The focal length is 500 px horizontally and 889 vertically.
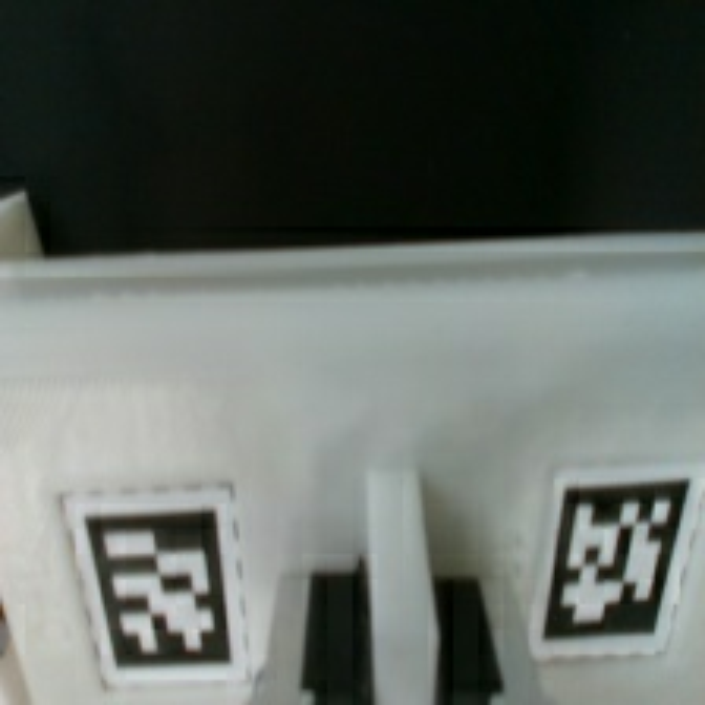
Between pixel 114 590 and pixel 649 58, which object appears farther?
pixel 649 58

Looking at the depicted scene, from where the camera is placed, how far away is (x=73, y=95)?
0.114 meters

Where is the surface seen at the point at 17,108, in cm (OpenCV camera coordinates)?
(-7.8, -3.1, 11.4)

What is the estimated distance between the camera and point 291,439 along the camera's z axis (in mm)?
69

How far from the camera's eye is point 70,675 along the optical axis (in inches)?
3.22

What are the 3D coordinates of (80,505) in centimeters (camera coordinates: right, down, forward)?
(-4.0, 1.3, 7.2)

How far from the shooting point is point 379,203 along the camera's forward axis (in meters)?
0.121

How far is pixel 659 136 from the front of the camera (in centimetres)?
11.7

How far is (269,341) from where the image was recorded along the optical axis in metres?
0.065

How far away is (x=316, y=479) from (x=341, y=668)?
0.048 feet

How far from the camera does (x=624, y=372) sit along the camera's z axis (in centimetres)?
6.7

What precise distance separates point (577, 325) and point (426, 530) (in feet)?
0.087

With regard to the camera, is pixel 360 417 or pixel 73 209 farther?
pixel 73 209

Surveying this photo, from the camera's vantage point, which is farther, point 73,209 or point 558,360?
point 73,209

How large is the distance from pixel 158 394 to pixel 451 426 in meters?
0.040

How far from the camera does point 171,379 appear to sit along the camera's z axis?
6.6 cm

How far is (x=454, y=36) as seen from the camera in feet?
0.366

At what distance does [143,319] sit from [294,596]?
0.100 feet

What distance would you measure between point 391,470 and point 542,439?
0.070 feet

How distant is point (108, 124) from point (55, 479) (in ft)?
0.202

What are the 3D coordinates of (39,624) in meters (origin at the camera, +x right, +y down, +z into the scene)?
(-0.050, 0.025, 0.078)
